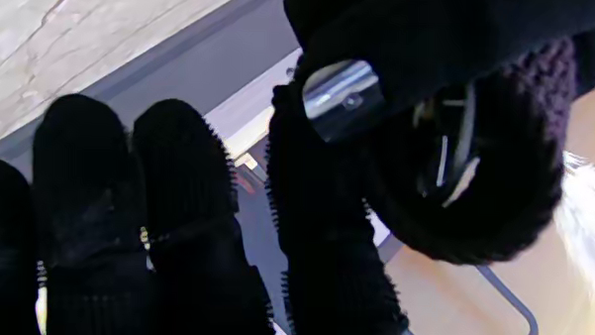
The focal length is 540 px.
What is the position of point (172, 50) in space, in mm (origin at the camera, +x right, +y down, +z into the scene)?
(-125, -116, 532)

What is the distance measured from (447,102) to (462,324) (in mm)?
450

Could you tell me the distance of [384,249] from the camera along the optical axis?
20.32 inches

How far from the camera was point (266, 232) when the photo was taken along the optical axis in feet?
1.551

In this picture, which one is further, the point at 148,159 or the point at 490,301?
the point at 490,301

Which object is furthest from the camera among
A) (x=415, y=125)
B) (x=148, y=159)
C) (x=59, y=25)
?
(x=59, y=25)

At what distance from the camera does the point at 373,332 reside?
10.2 centimetres

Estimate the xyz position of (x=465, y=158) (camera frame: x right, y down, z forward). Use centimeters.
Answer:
(3.4, -0.2, 11.4)

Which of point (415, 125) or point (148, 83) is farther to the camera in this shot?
point (148, 83)

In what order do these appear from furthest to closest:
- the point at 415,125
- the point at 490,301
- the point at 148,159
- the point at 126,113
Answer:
the point at 490,301
the point at 126,113
the point at 415,125
the point at 148,159

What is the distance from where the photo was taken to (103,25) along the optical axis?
15.68 inches

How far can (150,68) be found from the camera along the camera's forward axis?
20.18 inches

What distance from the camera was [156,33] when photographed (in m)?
0.497

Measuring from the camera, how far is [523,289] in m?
0.562

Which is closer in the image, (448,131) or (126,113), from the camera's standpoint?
(448,131)

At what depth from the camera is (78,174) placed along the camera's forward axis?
0.287 ft

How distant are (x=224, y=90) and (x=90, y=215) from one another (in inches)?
17.85

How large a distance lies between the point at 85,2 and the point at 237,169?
201mm

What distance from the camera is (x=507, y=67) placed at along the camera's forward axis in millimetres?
110

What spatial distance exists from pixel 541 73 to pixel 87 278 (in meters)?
0.094

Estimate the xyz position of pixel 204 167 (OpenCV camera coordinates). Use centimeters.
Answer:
(-1.8, 0.0, 10.1)

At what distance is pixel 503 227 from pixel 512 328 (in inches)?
18.80
